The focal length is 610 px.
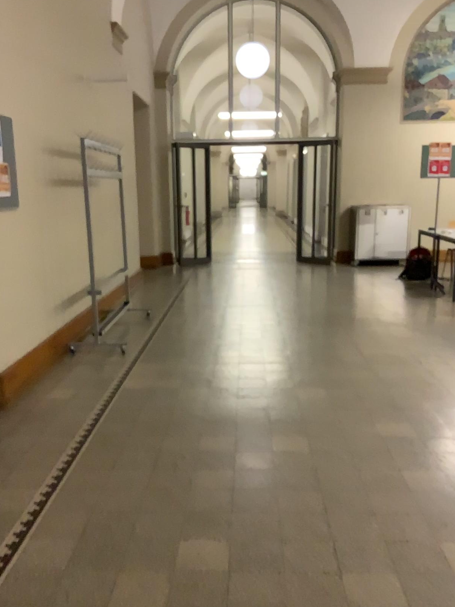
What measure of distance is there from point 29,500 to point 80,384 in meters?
1.62

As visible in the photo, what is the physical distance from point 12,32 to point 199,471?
3.11 m

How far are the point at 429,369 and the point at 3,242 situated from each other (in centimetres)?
310

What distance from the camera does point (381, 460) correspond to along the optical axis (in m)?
3.04

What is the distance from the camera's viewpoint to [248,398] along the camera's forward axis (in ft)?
13.0

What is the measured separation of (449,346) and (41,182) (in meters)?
3.47

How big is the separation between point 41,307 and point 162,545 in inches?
105

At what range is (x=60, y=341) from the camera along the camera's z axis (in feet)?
16.1

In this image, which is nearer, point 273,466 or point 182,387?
point 273,466

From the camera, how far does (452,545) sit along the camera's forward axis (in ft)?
7.60

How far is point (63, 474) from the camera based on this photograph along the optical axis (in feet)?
9.54

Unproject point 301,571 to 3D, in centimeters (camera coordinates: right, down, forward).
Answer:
(27, 96, 217)

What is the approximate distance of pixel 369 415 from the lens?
11.9 feet

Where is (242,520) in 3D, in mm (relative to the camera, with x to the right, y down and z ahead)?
(61, 897, 2508)

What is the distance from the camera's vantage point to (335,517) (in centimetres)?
253

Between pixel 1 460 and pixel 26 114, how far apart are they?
2.44 m

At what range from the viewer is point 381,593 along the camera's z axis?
2041mm

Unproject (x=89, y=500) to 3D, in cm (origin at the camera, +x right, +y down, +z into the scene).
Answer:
(-61, 87, 267)

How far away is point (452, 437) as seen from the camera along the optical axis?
3.29m
